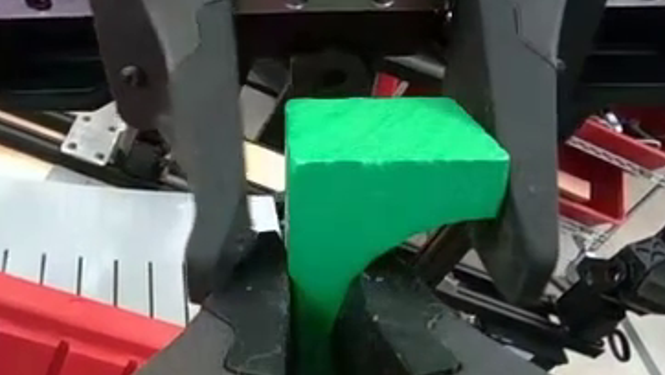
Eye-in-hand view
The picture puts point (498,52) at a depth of 106 millimetres.
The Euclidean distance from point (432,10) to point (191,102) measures 74 millimetres.
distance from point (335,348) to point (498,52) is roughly 57 millimetres
